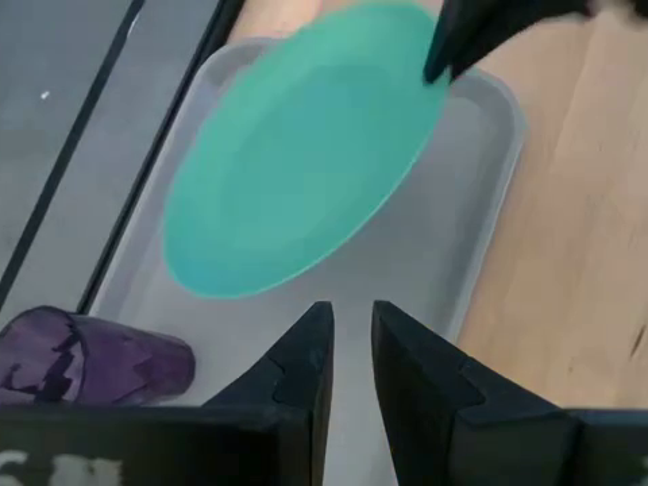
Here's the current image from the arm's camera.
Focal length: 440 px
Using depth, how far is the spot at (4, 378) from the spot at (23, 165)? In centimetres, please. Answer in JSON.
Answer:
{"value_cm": 192.0}
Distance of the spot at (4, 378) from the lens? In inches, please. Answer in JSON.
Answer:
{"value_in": 12.1}
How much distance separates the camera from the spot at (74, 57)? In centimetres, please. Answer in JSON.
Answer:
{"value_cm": 190.7}
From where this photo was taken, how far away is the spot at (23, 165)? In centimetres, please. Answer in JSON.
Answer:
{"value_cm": 183.7}
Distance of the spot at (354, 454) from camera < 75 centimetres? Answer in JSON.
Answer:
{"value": true}
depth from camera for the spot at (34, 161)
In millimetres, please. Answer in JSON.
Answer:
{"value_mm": 1826}
